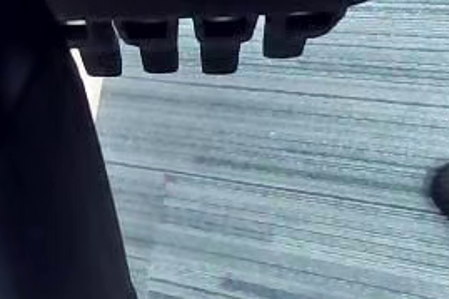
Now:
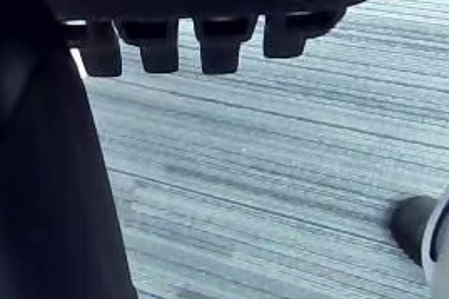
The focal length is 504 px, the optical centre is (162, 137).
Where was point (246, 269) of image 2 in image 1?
[287, 252]
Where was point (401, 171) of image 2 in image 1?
[436, 137]
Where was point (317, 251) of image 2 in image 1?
[358, 227]
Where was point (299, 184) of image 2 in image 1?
[332, 161]
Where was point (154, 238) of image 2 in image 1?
[190, 230]
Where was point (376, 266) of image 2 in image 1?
[420, 235]
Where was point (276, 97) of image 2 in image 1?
[299, 77]
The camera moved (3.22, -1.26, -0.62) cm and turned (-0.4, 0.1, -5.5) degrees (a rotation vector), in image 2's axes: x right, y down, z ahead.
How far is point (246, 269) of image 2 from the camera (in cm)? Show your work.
Same point in image 1: (287, 252)
Lens distortion: small
With the camera's turn undone = (287, 252) rotated by (0.4, -0.1, 5.5) degrees = (274, 260)
Disparity in x = 274 - 246 = 28 px
Pixels from centre = 274 - 162 = 112 px
Depth = (focal length * move right - pixels from centre * move ahead) / disparity = (504 * 3.22 - 112 * (-0.62)) / 28 = (1622.88 - (-69.44)) / 28 = 1692.32 / 28 = 60.4 cm
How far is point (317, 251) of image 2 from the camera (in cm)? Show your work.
Same point in image 1: (358, 227)
Lens distortion: small
With the camera's turn undone = (358, 227) rotated by (0.4, -0.1, 5.5) degrees = (347, 242)
Disparity in x = 347 - 317 = 30 px
Pixels from centre = 347 - 162 = 185 px
Depth = (focal length * move right - pixels from centre * move ahead) / disparity = (504 * 3.22 - 185 * (-0.62)) / 30 = (1622.88 - (-114.7)) / 30 = 1737.58 / 30 = 57.9 cm
